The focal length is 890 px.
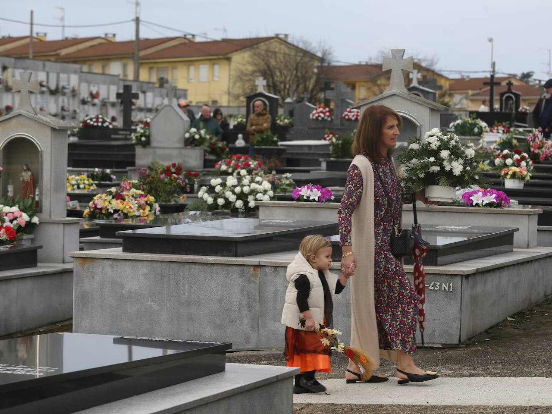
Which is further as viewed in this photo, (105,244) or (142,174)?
(142,174)

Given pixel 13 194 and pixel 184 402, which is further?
pixel 13 194

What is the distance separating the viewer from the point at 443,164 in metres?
6.98

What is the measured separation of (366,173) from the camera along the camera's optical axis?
5890 mm

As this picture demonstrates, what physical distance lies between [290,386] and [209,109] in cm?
1823

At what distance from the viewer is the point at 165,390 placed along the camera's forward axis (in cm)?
436

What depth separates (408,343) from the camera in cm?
598

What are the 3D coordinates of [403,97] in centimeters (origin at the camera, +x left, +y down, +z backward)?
(-169, -146, -1186)

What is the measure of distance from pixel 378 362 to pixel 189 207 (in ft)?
25.0

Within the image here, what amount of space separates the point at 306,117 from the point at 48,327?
30.1 metres

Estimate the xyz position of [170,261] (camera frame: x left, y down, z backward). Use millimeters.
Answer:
(991, 519, -8431)

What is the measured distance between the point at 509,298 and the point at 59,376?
5.98m

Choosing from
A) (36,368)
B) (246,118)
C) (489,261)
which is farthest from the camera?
(246,118)

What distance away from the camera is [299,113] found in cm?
3956

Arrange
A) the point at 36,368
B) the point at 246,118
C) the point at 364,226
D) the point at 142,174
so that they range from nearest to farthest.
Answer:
the point at 36,368 < the point at 364,226 < the point at 142,174 < the point at 246,118

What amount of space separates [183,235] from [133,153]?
17958 millimetres

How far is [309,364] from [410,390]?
2.21 ft

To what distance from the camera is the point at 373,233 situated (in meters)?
5.88

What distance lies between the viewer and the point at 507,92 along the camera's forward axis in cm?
3977

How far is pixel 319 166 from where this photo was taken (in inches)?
931

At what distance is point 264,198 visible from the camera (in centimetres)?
1256

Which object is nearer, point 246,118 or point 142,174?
point 142,174

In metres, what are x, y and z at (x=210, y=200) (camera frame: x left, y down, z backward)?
(0.95, -0.09, -12.96)
